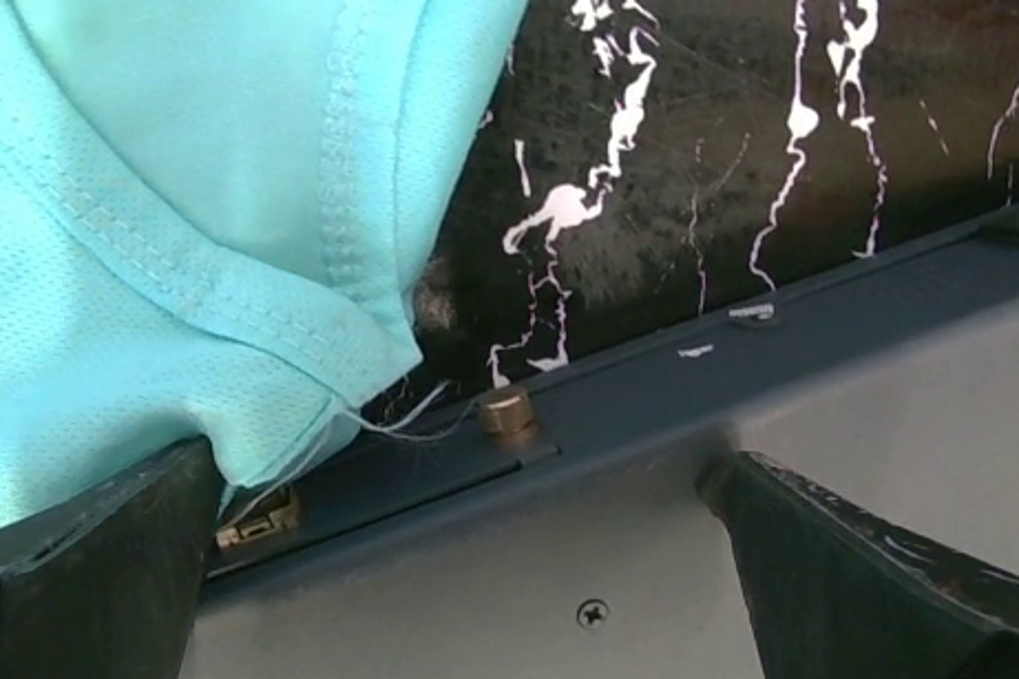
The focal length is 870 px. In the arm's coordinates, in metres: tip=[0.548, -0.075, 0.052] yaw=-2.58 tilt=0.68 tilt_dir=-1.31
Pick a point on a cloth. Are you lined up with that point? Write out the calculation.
Cloth: at (67, 151)
Spot straight below the gripper: (476, 469)
Offset right in the picture: about -0.065 m
Offset up in the picture: about 0.053 m
Picture right, in the arm's axes = (cos(yaw), sin(yaw)) = (cos(-2.58), sin(-2.58)) = (-0.846, -0.533)
Picture up, in the arm's axes = (-sin(yaw), cos(yaw)) = (0.533, -0.846)
Move = offset right * picture right + offset up * picture up = -0.065 * (-0.846, -0.533) + 0.053 * (0.533, -0.846) = (0.083, -0.010) m
New position = tip + move = (0.548, -0.075) + (0.083, -0.010) = (0.631, -0.085) m
Length of the move = sqrt(0.083^2 + (-0.010)^2) = 0.084 m
Lined up (within 0.02 m)? 0.084 >= 0.02, so no
